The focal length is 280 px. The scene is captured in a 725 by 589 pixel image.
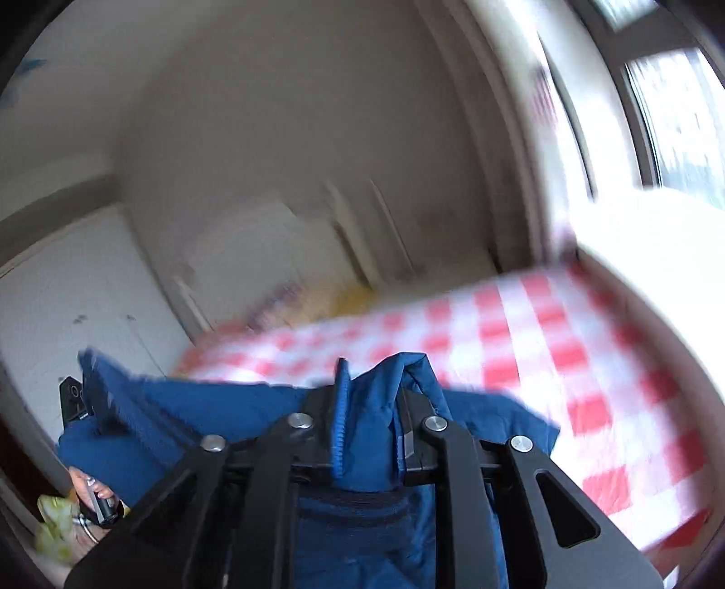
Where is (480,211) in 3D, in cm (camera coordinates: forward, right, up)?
(116.9, 53.7, 40.5)

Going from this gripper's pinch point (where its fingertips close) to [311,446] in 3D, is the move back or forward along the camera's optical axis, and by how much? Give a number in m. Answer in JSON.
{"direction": "back", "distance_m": 0.060}

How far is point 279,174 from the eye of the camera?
130.2cm

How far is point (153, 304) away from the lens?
6.141 feet

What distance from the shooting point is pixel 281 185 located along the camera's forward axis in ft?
4.367

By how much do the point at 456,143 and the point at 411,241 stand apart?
0.523 m

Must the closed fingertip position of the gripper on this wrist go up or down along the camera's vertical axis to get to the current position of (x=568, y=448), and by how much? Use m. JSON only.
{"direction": "down", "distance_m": 0.131}

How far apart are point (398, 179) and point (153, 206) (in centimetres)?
184.0

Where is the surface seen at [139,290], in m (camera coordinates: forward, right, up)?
(1.767, -1.894, 0.064)

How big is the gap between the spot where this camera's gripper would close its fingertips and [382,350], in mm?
438

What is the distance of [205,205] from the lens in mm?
1487

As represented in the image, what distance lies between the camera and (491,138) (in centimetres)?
73.0

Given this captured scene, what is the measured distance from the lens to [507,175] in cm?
75.9

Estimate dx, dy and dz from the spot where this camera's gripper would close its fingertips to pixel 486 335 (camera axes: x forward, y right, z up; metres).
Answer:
(0.320, 0.212, -0.029)

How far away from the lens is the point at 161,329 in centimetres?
190.0

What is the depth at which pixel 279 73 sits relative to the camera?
1.029 meters

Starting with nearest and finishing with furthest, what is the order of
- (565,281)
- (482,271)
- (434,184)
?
(565,281) < (482,271) < (434,184)

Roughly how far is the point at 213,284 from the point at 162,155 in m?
1.061

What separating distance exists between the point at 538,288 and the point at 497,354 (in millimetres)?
195

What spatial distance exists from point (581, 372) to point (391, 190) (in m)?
1.137

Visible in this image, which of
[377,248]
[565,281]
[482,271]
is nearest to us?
[565,281]

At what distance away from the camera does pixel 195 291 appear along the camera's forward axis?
5.984 ft

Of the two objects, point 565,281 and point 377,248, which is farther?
point 377,248

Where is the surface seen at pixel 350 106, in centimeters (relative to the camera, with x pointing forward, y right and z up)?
(106.8, -6.9, 89.2)

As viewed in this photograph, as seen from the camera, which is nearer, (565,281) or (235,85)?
(565,281)

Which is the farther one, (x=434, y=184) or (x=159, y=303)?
(x=159, y=303)

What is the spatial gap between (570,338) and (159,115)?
97.54 inches
